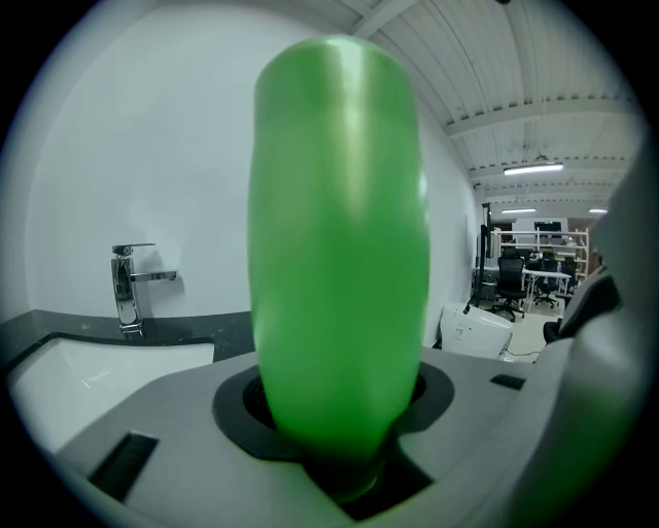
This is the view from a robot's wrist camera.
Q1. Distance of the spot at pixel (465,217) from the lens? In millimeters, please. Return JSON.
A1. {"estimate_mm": 1906}

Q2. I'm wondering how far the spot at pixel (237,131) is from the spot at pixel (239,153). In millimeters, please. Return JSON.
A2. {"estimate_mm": 71}

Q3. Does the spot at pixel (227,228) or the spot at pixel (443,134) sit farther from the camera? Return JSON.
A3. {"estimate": "spot at pixel (443,134)"}

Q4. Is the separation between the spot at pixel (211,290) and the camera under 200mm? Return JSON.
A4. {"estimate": false}

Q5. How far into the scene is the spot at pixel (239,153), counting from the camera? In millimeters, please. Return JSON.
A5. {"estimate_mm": 324}

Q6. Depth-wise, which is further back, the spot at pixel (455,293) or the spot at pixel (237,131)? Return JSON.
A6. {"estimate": "spot at pixel (455,293)"}

